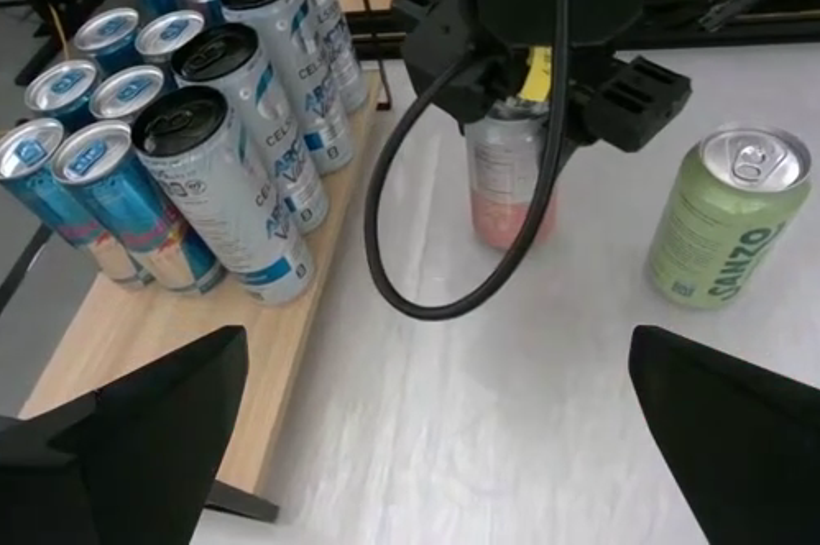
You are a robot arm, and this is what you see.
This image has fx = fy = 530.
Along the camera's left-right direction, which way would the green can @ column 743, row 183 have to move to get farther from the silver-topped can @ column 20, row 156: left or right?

right

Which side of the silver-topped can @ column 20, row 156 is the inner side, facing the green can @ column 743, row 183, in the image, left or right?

right

